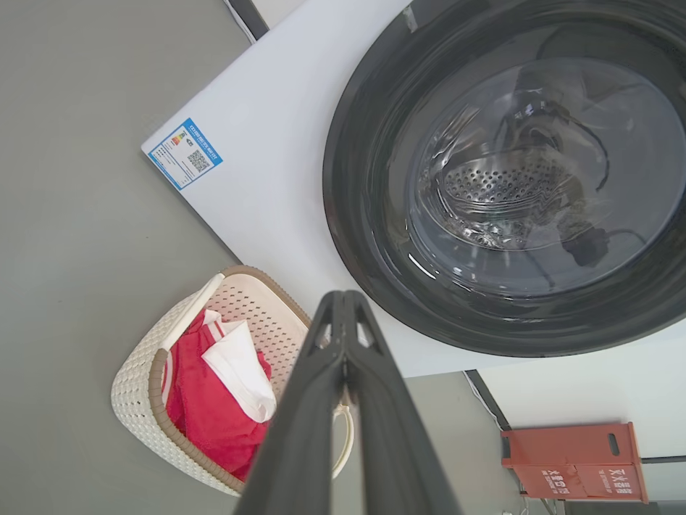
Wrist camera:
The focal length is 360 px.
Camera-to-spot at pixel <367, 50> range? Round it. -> roughly 34 centimetres
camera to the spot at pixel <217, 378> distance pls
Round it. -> roughly 44 centimetres
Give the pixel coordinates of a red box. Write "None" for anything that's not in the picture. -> <570, 463>
